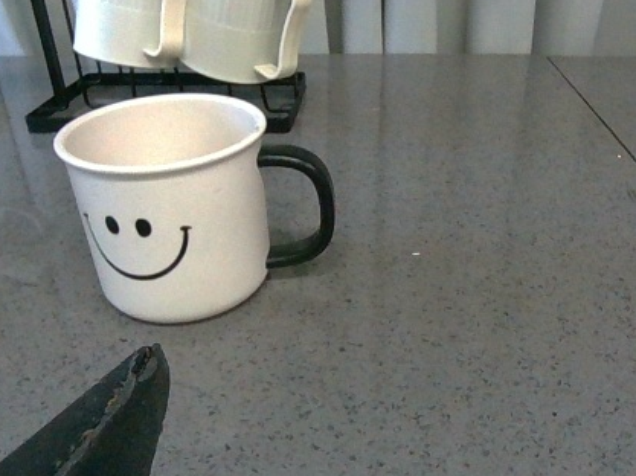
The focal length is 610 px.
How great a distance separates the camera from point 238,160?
268mm

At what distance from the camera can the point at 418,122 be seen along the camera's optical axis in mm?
516

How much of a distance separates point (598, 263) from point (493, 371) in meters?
0.112

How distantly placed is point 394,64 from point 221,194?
1.491 ft

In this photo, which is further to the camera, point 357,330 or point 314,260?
point 314,260

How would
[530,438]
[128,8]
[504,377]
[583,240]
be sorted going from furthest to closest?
[128,8], [583,240], [504,377], [530,438]

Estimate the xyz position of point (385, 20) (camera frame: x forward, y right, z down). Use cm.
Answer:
(71.7, 8.1, -26.1)

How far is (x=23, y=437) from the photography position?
0.242 metres

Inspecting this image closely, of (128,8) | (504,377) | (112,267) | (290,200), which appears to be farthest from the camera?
(128,8)

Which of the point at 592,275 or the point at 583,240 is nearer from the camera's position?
the point at 592,275

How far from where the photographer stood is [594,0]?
26.60 inches

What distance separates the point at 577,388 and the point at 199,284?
0.564 ft

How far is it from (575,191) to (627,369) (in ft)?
0.558

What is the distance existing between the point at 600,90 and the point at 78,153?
1.629 ft

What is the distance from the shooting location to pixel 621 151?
452mm

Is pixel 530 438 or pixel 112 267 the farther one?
pixel 112 267

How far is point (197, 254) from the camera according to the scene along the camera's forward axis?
27.6 cm

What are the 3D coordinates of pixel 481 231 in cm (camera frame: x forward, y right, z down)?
(36.0, 9.8, -0.4)

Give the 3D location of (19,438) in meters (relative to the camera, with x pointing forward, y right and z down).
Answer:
(0.241, -0.116, 0.078)

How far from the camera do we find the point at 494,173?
42.8cm

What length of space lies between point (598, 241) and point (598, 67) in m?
0.377

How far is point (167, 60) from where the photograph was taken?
466mm

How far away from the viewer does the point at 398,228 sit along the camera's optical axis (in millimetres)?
367
